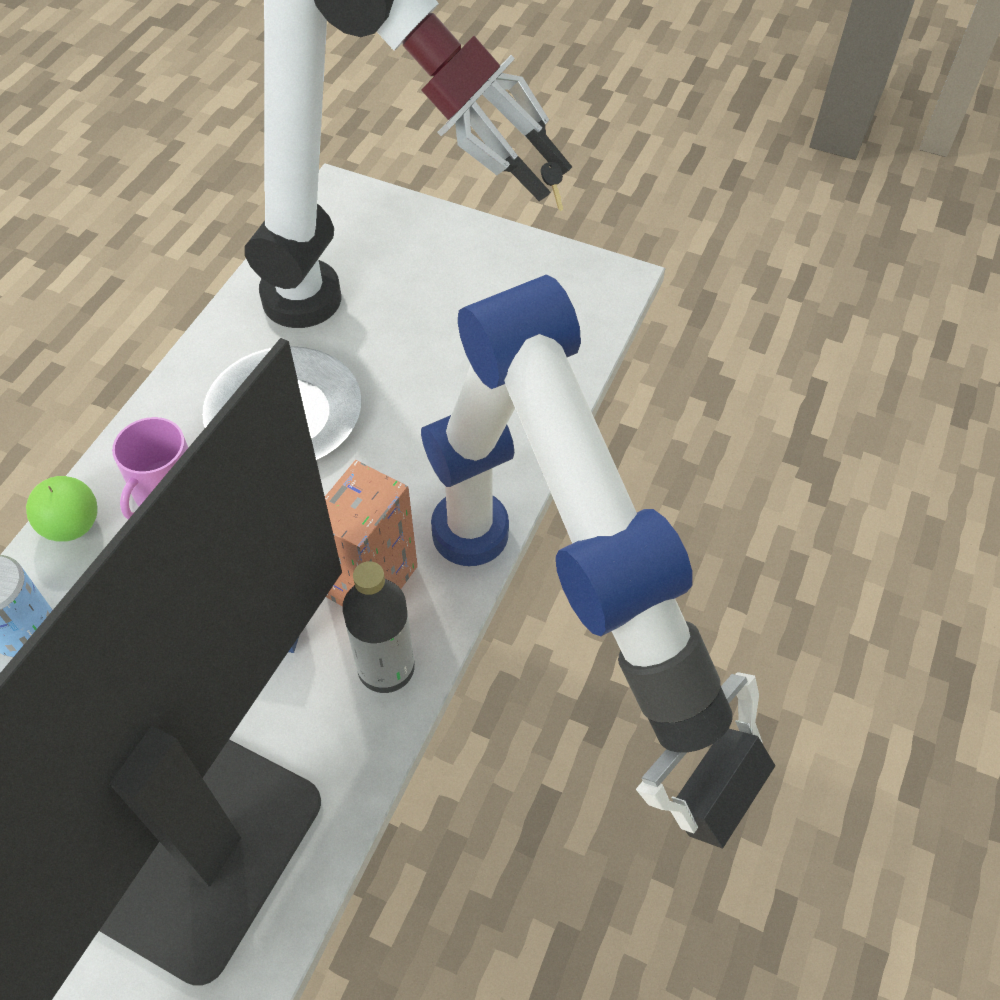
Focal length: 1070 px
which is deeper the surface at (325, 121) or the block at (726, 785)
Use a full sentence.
Depth comparison of the surface at (325, 121) and the block at (726, 785): the farther is the surface at (325, 121).

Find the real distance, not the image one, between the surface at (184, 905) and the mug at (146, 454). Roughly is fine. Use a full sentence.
The distance separating the surface at (184, 905) and the mug at (146, 454) is roughly 22 inches.

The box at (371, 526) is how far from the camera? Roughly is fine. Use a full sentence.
In camera coordinates, the box at (371, 526) has a depth of 44 inches.

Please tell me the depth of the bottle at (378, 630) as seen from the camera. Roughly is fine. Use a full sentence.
Looking through the camera, the bottle at (378, 630) is about 42 inches away.

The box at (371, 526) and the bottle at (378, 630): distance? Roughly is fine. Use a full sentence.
The distance from the box at (371, 526) to the bottle at (378, 630) is 4 inches.

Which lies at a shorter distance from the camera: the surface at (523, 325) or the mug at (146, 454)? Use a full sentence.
Of the two, the surface at (523, 325) and the mug at (146, 454), the one nearest the camera is the surface at (523, 325).

